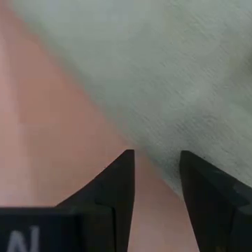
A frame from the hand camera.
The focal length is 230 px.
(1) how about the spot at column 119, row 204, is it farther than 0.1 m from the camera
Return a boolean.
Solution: False
